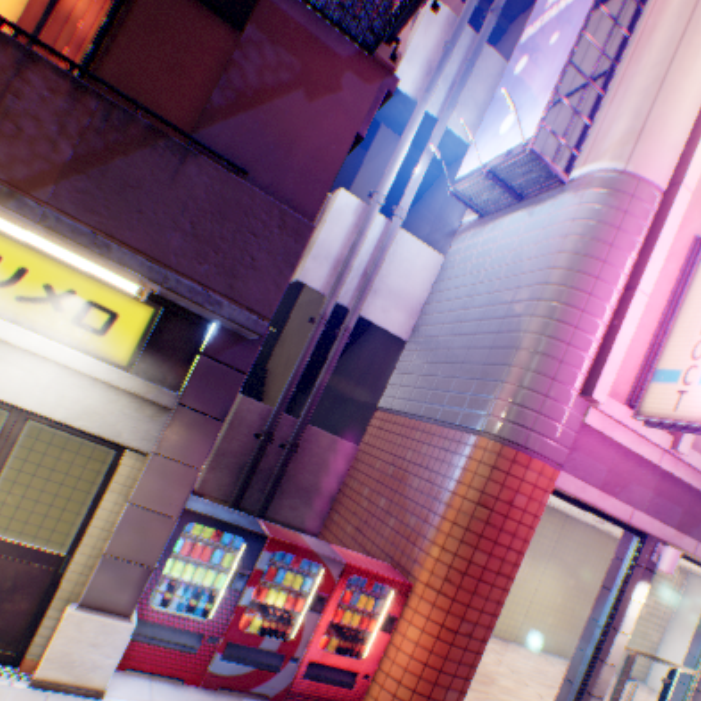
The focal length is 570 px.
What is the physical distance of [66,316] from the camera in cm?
620

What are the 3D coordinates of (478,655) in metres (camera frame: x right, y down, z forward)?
(1.83, 4.38, 7.50)

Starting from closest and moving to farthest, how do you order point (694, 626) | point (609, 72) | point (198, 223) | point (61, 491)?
1. point (198, 223)
2. point (61, 491)
3. point (609, 72)
4. point (694, 626)

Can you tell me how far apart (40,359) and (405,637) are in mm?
5664

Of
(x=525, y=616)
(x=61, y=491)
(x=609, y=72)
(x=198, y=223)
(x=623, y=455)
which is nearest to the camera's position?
(x=198, y=223)

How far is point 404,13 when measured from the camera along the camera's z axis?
545cm

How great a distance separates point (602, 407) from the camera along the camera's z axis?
8.01 metres

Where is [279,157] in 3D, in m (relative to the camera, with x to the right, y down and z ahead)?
(-0.64, -1.82, 6.05)

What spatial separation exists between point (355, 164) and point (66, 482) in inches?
656

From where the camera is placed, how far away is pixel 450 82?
42.8ft

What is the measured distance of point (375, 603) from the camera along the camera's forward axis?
7932 mm

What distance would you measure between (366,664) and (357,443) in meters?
5.37

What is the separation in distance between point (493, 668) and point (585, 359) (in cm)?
886

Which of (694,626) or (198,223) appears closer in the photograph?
(198,223)

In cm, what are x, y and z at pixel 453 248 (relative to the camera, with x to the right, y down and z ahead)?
(235, -217, 1278)

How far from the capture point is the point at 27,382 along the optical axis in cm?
605

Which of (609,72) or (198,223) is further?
(609,72)

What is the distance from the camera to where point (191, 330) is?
671 centimetres

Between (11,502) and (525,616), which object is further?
(525,616)

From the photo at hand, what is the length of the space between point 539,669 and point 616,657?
686cm

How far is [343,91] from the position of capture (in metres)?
6.26

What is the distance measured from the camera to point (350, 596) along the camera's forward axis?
25.5ft

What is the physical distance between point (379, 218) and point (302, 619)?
823cm
